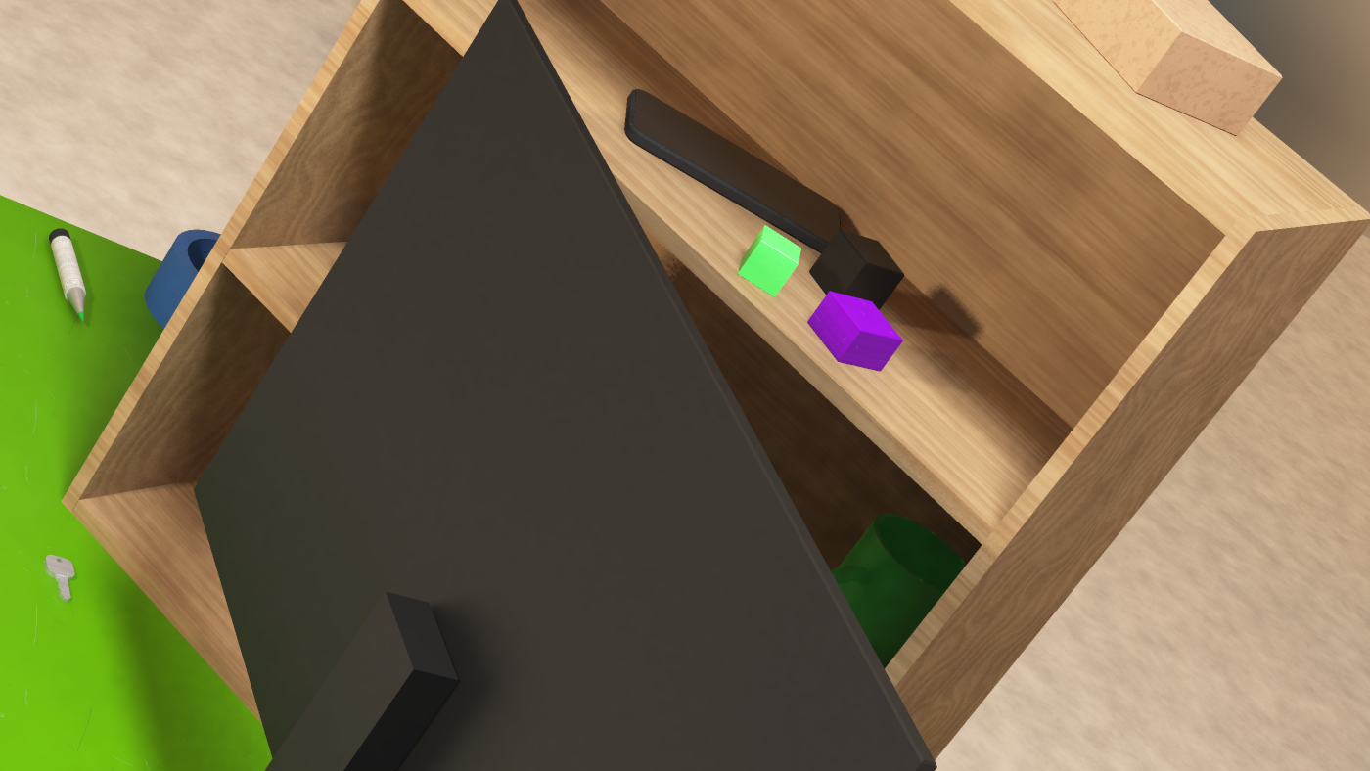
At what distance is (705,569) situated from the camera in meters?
1.133

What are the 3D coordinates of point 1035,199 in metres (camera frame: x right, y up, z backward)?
(0.205, 0.109, -1.569)

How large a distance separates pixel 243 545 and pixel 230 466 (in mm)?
59

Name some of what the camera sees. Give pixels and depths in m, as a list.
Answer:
- key (61, 573): 1.644 m
- phone (730, 170): 1.566 m

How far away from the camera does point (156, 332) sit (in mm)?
1947

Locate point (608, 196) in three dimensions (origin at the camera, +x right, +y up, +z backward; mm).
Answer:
(-36, 90, -1275)

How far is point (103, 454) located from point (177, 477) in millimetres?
96

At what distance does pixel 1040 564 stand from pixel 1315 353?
15.780 ft

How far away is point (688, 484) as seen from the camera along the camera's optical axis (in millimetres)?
1159

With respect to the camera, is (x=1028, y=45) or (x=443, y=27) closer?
(x=1028, y=45)

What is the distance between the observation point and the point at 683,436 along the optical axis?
1172 millimetres

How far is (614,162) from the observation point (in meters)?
1.495

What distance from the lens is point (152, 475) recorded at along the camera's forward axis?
1751 millimetres

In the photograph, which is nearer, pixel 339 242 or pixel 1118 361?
pixel 1118 361

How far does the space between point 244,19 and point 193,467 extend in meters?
2.503

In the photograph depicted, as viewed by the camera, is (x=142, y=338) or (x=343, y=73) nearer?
(x=343, y=73)

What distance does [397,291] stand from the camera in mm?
1417

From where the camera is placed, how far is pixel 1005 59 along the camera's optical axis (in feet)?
5.156
